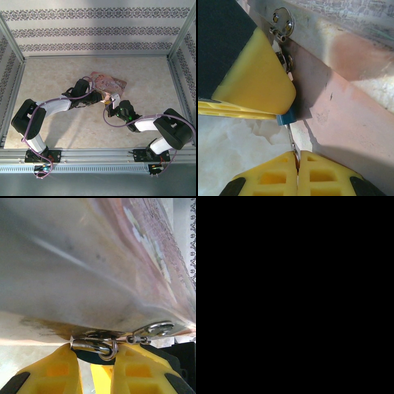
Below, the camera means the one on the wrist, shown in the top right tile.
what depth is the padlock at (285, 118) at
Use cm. 8.8cm
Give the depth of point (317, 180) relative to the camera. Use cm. 7.2cm
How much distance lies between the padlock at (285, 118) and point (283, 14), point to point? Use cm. 5.5cm
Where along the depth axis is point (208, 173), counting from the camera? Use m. 0.180m
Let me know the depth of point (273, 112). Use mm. 78mm
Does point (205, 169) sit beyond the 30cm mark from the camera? no
